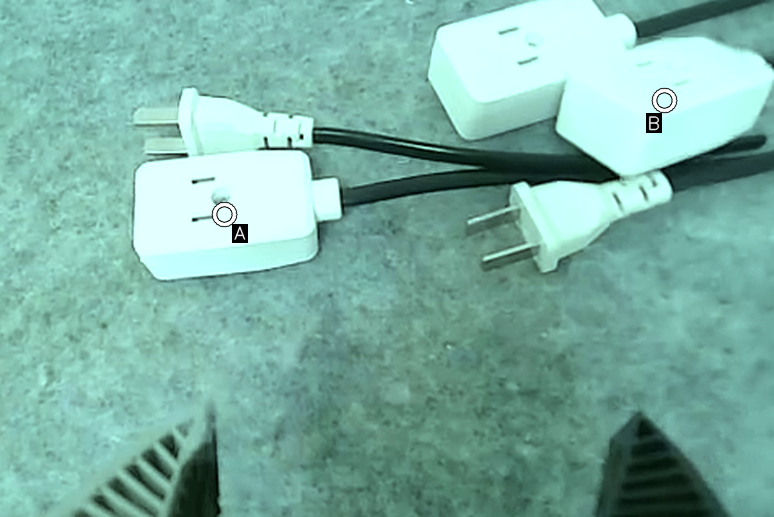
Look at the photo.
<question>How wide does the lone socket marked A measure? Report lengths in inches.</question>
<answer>1.3 inches</answer>
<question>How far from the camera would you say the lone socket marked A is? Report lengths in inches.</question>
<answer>7.7 inches</answer>
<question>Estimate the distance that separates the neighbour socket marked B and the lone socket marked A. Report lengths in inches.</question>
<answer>4.5 inches</answer>
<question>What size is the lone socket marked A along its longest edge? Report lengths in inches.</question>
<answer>2.2 inches</answer>
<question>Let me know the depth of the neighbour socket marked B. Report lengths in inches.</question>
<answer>7.1 inches</answer>
